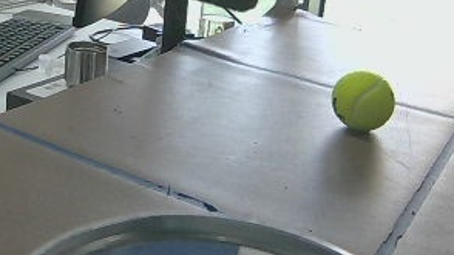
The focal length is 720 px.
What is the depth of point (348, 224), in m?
0.590
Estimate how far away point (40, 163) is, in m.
0.655
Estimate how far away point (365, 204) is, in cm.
62.9
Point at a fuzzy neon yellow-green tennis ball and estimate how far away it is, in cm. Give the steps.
Pixel: (363, 101)
Opposite edges: (332, 101), (394, 101)
Size in the image = 394 − 332 = 62 px
True size ≈ 6.4 cm
Depth = focal length × true size ÷ size in the image = 720 × 6.4 ÷ 62 = 74.3 cm
